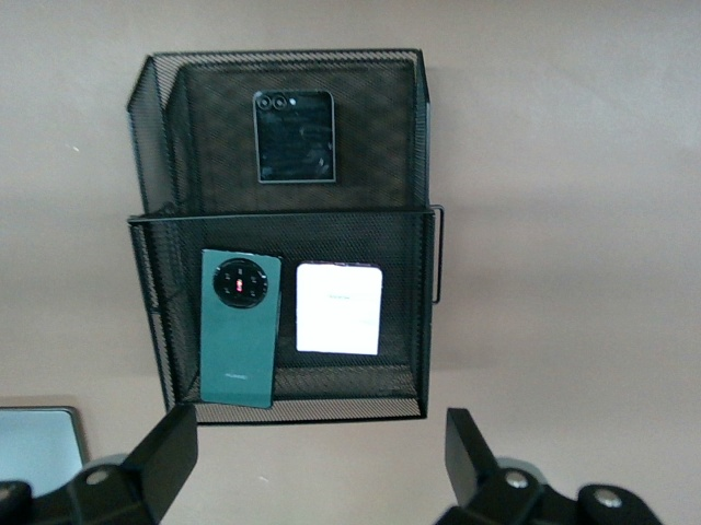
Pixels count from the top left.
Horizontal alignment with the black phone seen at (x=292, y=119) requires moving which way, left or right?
left
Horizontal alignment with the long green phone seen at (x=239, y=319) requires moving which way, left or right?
left
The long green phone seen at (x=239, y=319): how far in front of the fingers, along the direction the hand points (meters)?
0.218 m
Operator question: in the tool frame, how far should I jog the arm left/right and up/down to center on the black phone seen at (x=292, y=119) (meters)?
0.042 m to the left, 0.164 m up
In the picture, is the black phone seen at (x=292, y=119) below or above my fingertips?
above
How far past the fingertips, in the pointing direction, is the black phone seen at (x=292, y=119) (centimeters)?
24.1 cm
